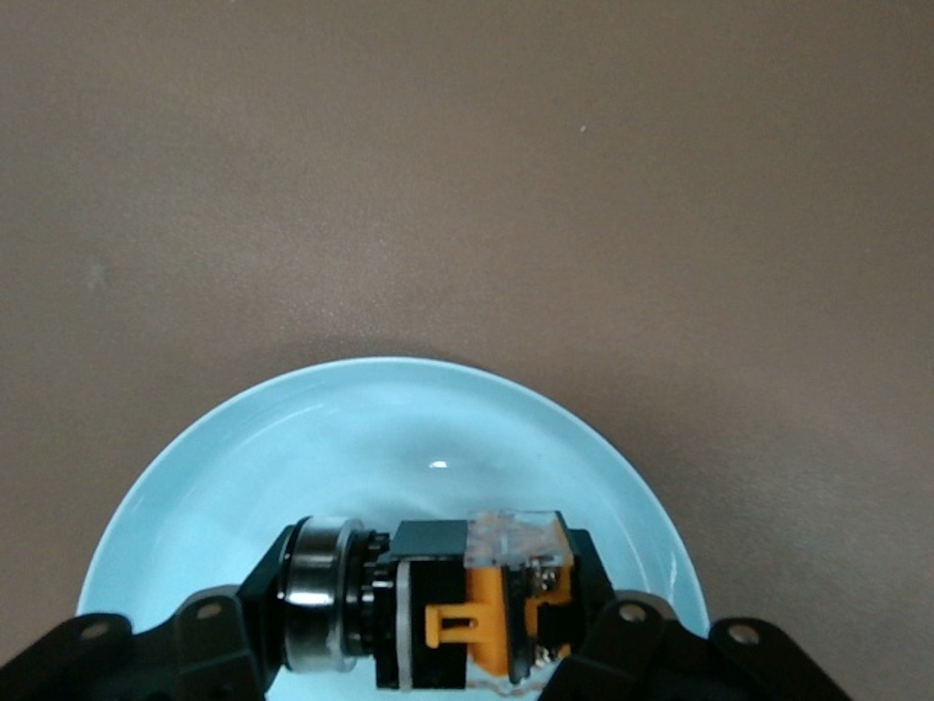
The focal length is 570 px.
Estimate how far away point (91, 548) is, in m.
0.183
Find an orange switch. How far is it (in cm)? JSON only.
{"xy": [467, 619], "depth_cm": 12.4}
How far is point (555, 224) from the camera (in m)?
0.181
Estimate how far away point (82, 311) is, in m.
0.184
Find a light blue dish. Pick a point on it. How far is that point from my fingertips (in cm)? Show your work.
Where the fingertips would meet: at (436, 570), depth ≈ 16.4 cm
Light blue dish: at (367, 453), depth ≈ 17.2 cm
Ahead = object depth - fingertip depth = 17.2 - 16.4 = 0.8 cm
Right of the fingertips ≈ -2.2 cm
Down from the fingertips ≈ -3.3 cm
Straight-line distance = √(ahead² + right² + down²) = √(0.8² + (-2.2)² + (-3.3)²) = 4.0 cm
